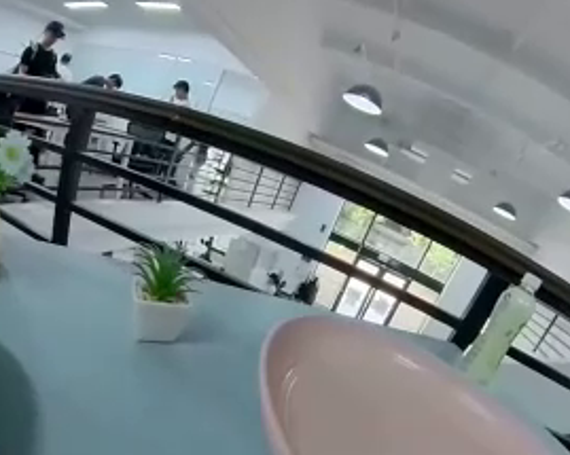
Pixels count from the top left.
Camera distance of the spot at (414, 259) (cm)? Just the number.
685.3
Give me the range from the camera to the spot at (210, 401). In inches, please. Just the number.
9.2
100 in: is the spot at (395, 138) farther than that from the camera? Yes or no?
Yes.
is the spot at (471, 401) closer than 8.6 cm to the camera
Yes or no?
No.
